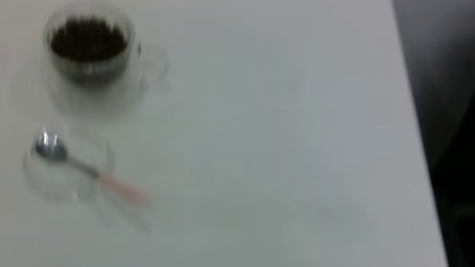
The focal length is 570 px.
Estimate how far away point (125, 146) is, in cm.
58.8
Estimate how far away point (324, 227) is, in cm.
54.7
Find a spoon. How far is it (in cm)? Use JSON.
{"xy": [49, 146], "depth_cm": 57.8}
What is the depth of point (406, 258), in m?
0.533
